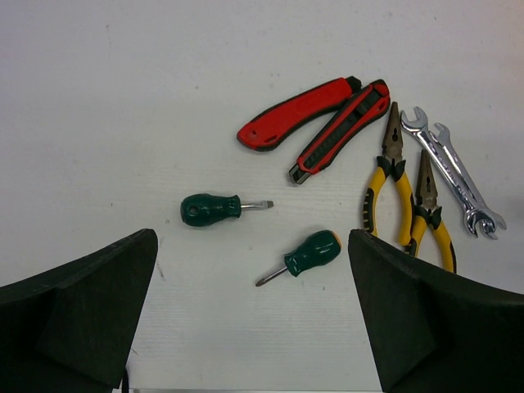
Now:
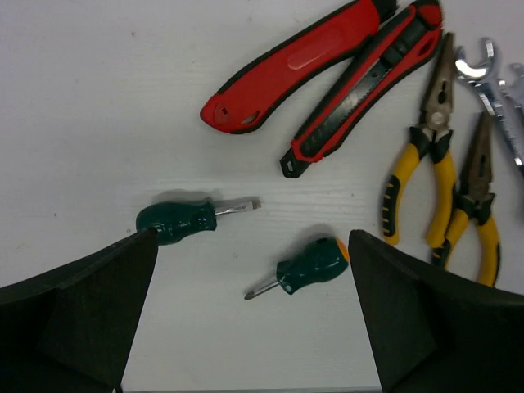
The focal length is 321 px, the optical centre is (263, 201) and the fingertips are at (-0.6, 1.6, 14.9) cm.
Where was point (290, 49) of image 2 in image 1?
[297, 100]
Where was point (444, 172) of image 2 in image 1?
[403, 187]
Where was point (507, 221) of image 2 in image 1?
[452, 226]
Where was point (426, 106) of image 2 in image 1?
[385, 143]
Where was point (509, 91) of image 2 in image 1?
[437, 139]
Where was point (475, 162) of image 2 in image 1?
[423, 182]
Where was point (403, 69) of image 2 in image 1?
[368, 117]
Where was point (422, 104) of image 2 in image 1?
[383, 142]
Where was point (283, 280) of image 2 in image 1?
[290, 261]
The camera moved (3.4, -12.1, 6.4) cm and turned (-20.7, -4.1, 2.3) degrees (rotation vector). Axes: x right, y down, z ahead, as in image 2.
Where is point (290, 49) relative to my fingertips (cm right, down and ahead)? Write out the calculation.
Same point in image 1: (297, 100)
Lens distortion: small
Without the rotation = (297, 100) rotated by (20.7, 4.1, -2.3) degrees = (323, -56)
Disparity in y = -56 - 49 = -105 px
Pixels from centre = -56 - 201 = -257 px
Depth = (focal length * move down - pixels from centre * move ahead) / disparity = (321 * (-12.1) - (-257) * 6.4) / (-105) = (-3884.1 - (-1644.8)) / (-105) = -2239.3 / (-105) = 21.3 cm
Right of the camera = (x - centre x) * depth / focal length = (290 - 263) * 21.3 / 321 = 1.8 cm
Down from the camera = (y - centre y) * depth / focal length = (49 - 201) * 21.3 / 321 = -10.1 cm
Offset = (right, down, depth) - fingertips = (1.8, -10.1, 21.3) - (-0.6, 1.6, 14.9) = (2.4, -11.7, 6.4) cm
Would the fingertips close on that exact spot? no
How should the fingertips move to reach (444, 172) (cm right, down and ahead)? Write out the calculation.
Same point in image 1: (403, 187)
Lens distortion: small
Without the rotation = (403, 187) rotated by (20.7, 4.1, -2.3) degrees = (443, 53)
Disparity in y = 53 - 172 = -119 px
Pixels from centre = 53 - 201 = -148 px
Depth = (focal length * move down - pixels from centre * move ahead) / disparity = (321 * (-12.1) - (-148) * 6.4) / (-119) = (-3884.1 - (-947.2)) / (-119) = -2936.9 / (-119) = 24.7 cm
Right of the camera = (x - centre x) * depth / focal length = (444 - 263) * 24.7 / 321 = 13.9 cm
Down from the camera = (y - centre y) * depth / focal length = (172 - 201) * 24.7 / 321 = -2.2 cm
Offset = (right, down, depth) - fingertips = (13.9, -2.2, 24.7) - (-0.6, 1.6, 14.9) = (14.5, -3.8, 9.8) cm
Would the fingertips close on that exact spot? no
